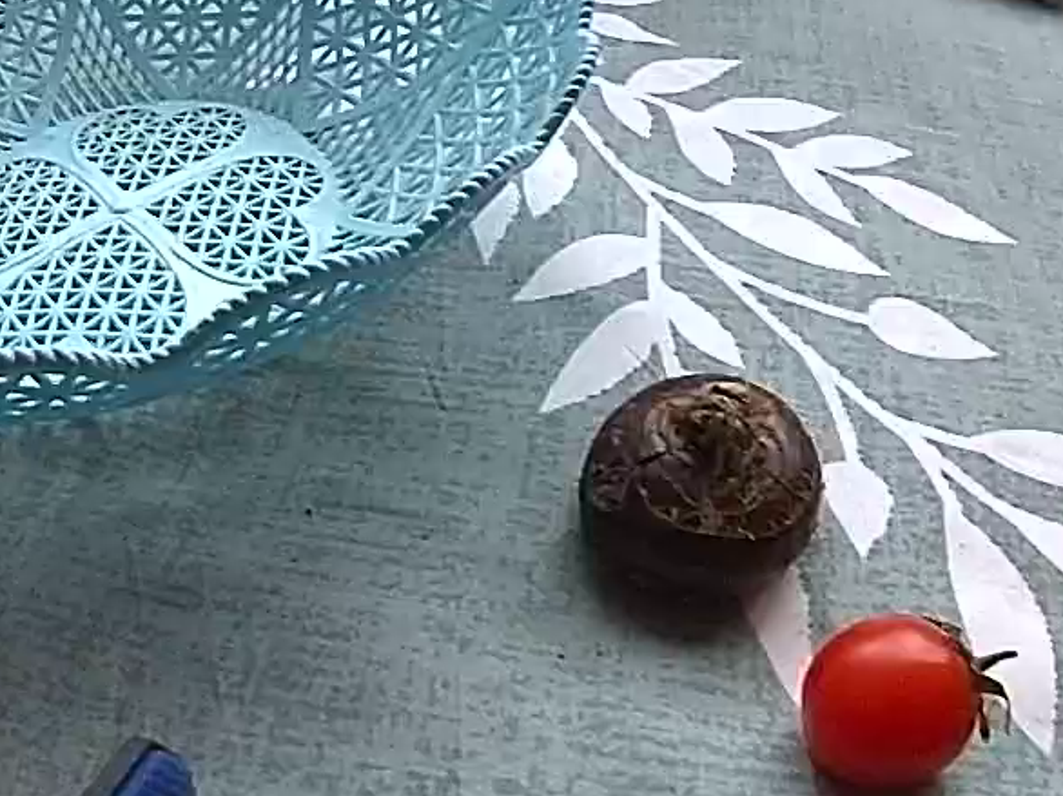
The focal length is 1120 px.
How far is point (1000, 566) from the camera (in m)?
0.204
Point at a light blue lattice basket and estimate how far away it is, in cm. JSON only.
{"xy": [91, 145], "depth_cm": 25.9}
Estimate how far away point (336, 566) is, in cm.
18.8
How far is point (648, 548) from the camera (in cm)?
18.5
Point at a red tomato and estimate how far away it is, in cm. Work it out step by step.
Location: (898, 693)
Edge pixels: (901, 615), (901, 786)
Span in the image = 786 - 615 = 171 px
Actual span: about 2.6 cm
Depth = focal length * actual span / span in the image = 1120 * 2.6 / 171 = 17.0 cm
